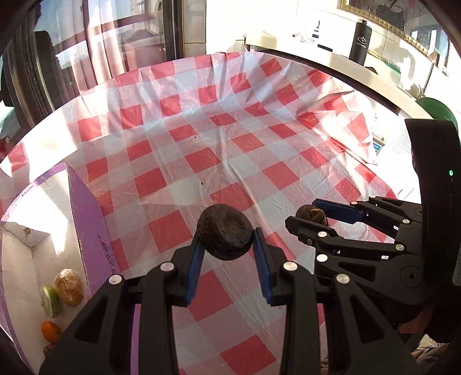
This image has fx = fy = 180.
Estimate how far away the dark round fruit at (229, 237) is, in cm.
11.0
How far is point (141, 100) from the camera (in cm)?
34.7
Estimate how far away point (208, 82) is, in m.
0.421
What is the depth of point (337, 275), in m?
0.066
